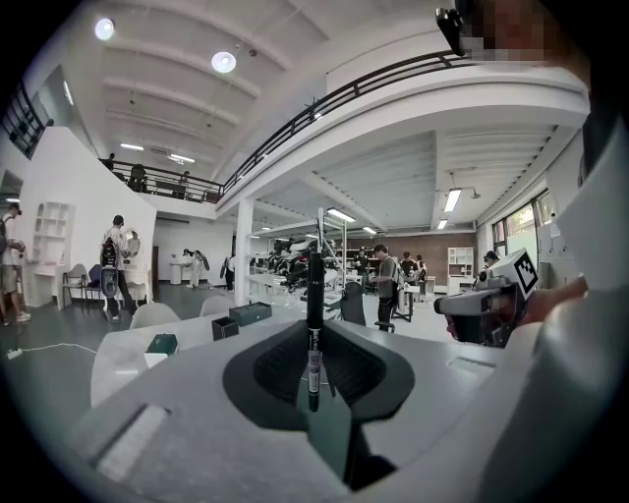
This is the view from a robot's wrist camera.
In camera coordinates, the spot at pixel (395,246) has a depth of 5.598 m.
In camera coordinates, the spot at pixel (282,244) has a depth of 2.165 m.
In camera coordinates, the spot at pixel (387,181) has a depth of 2.577 m.
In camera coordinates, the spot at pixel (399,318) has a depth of 3.161 m.
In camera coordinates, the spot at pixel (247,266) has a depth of 3.059 m.
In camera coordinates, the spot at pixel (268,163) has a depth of 2.229 m.
